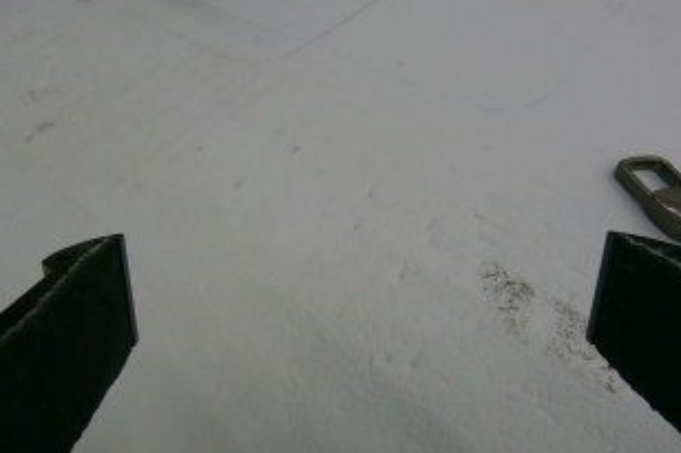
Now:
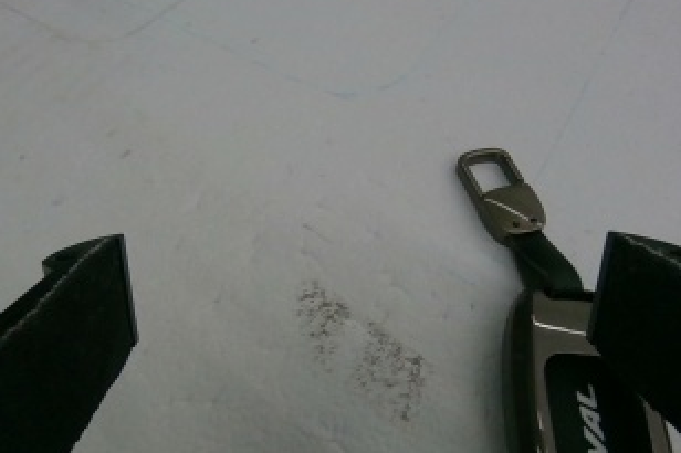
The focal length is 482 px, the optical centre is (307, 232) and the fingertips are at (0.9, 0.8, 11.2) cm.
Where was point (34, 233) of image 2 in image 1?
[218, 210]
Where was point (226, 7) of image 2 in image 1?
[370, 38]
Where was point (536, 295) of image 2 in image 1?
out of view
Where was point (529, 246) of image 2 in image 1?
out of view
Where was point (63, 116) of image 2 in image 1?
[233, 117]
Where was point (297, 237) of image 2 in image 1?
[470, 224]
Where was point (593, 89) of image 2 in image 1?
out of view
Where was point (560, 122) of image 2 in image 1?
out of view
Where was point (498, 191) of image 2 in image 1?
[664, 191]
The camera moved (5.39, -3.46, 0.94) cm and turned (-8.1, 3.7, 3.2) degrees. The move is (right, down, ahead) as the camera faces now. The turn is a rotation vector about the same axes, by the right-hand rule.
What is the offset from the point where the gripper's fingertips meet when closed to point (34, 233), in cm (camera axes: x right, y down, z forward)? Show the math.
Same point in image 1: (218, 210)
Lens distortion: small
With the camera's turn undone = (218, 210) rotated by (8.1, -3.7, -3.2) degrees = (181, 146)
Disparity in x = 181 - 34 = 147 px
Pixels from centre = 181 - 307 = -126 px
Depth = (focal length * move right - pixels from centre * move ahead) / disparity = (482 * 5.39 - (-126) * 0.94) / 147 = (2597.98 - (-118.44)) / 147 = 2716.42 / 147 = 18.5 cm
Right of the camera = (x - centre x) * depth / focal length = (34 - 307) * 18.5 / 482 = -10.5 cm
Down from the camera = (y - centre y) * depth / focal length = (233 - 232) * 18.5 / 482 = 0.0 cm
From the fingertips = (right, down, depth) - fingertips = (-10.5, 0.0, 18.5) - (0.9, 0.8, 11.2) = (-11.4, -0.8, 7.3) cm
Between the fingers? no
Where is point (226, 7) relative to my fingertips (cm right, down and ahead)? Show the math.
Same point in image 1: (370, 38)
Lens distortion: small
With the camera's turn undone = (370, 38) rotated by (8.1, -3.7, -3.2) degrees = (328, -48)
Disparity in x = 328 - 226 = 102 px
Pixels from centre = 328 - 307 = 21 px
Depth = (focal length * move right - pixels from centre * move ahead) / disparity = (482 * 5.39 - 21 * 0.94) / 102 = (2597.98 - 19.74) / 102 = 2578.24 / 102 = 25.3 cm
Right of the camera = (x - centre x) * depth / focal length = (226 - 307) * 25.3 / 482 = -4.3 cm
Down from the camera = (y - centre y) * depth / focal length = (7 - 232) * 25.3 / 482 = -11.8 cm
From the fingertips = (right, down, depth) - fingertips = (-4.3, -11.8, 25.3) - (0.9, 0.8, 11.2) = (-5.2, -12.6, 14.1) cm
Between the fingers? no
